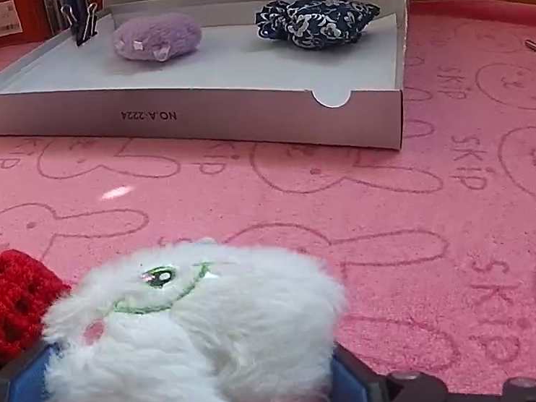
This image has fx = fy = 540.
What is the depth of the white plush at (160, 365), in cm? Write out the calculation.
True span ≈ 6.4 cm
Edge pixels: (48, 365), (329, 365)
Span in pixels = 329 - 48 = 281 px
Depth = focal length * true span / span in pixels = 540 * 6.4 / 281 = 12.3 cm
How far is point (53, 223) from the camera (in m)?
0.278
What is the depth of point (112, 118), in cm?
33.3
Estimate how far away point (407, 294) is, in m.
0.196
